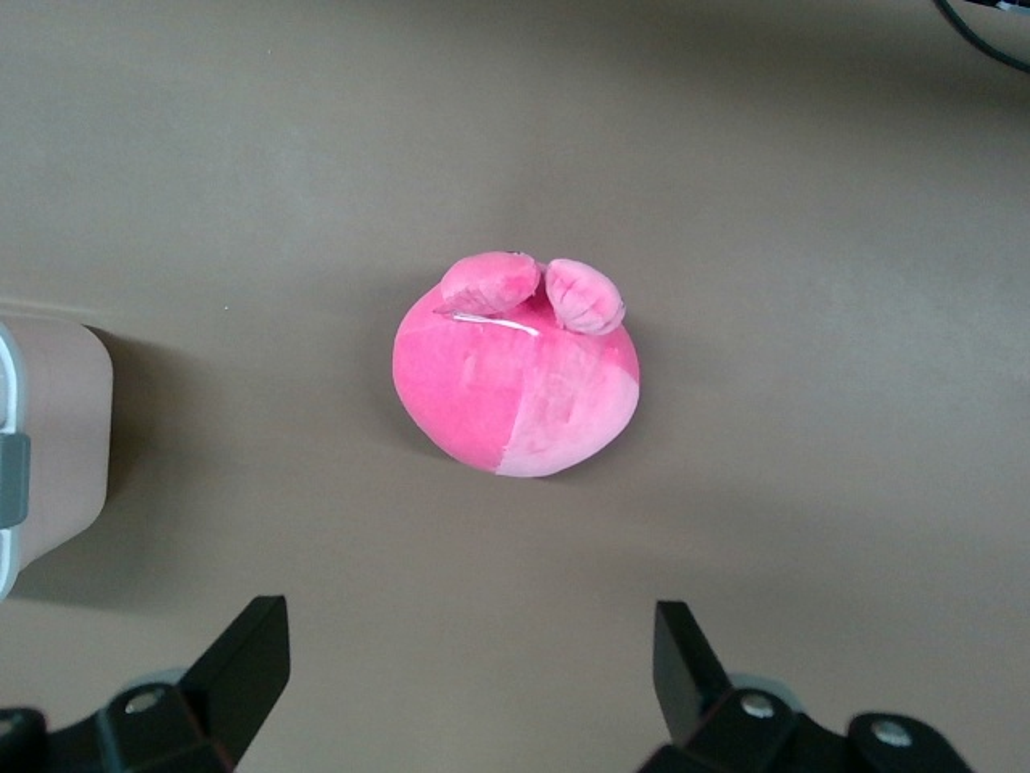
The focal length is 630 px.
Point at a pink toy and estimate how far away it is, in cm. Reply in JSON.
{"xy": [517, 371], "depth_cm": 40.8}
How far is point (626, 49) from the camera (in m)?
0.51
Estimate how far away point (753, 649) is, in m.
0.57
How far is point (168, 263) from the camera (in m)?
0.54
